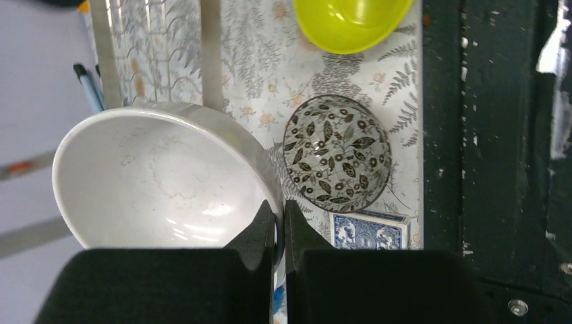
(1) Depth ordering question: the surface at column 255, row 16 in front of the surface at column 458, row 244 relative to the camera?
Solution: No
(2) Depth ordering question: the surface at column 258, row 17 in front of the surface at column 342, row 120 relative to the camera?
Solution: No
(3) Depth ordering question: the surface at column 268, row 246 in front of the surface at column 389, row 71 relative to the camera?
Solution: Yes
